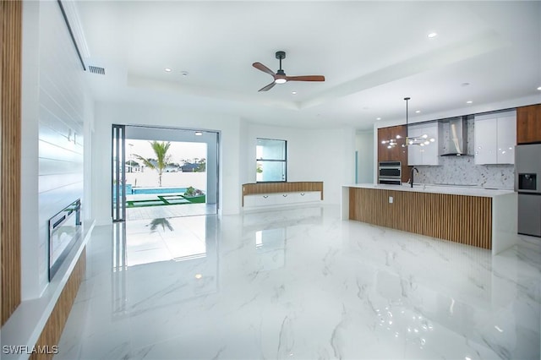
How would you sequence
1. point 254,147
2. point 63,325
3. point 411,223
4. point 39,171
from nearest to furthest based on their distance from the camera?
point 39,171, point 63,325, point 411,223, point 254,147

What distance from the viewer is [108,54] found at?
138 inches

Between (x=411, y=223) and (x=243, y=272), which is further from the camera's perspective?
(x=411, y=223)

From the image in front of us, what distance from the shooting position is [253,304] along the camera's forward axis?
8.16 ft

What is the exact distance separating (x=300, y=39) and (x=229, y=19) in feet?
3.12

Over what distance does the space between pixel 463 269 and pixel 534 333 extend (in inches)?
54.3

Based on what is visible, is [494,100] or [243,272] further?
[494,100]

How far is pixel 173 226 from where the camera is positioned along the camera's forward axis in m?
5.82

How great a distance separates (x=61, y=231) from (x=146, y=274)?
1.20 metres

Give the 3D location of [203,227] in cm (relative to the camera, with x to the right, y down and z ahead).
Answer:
(-141, 100, 579)

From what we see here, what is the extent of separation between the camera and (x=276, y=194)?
867 centimetres

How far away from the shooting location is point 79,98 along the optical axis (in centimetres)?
362

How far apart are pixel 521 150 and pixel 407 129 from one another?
8.01ft

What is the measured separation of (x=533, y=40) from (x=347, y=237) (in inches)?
140

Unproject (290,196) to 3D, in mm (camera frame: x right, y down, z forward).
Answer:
(650, 539, 9008)

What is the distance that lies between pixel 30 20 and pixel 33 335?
5.78 ft

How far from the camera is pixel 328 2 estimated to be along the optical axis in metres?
2.77

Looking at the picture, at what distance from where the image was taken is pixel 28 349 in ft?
4.13

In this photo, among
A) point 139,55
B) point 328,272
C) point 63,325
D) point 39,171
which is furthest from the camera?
point 139,55

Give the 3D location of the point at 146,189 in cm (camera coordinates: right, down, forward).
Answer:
(-550, 43, 1224)

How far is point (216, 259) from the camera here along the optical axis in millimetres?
3730

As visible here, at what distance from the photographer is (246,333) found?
2.06 meters

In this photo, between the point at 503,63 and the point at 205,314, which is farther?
the point at 503,63
